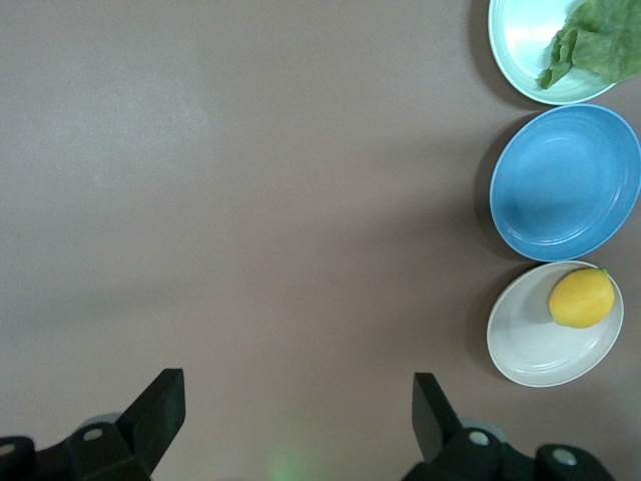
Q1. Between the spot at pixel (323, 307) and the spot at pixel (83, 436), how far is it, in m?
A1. 0.434 meters

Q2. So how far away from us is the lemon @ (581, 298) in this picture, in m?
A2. 0.495 meters

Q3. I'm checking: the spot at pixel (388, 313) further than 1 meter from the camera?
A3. No

